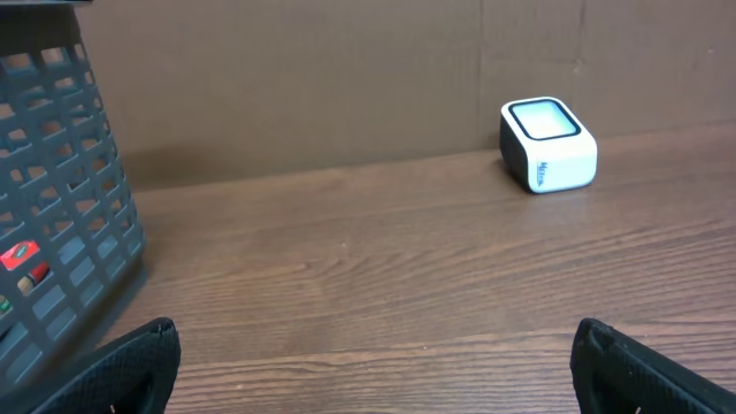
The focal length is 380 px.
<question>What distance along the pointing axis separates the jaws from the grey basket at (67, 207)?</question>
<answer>19.5 cm from the fingertips.</answer>
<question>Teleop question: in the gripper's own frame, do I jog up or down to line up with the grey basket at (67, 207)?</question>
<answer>In the gripper frame, the vertical direction toward the grey basket at (67, 207) is down.</answer>
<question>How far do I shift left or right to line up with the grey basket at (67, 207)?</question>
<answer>24.2 cm to the left to line up with the grey basket at (67, 207).</answer>
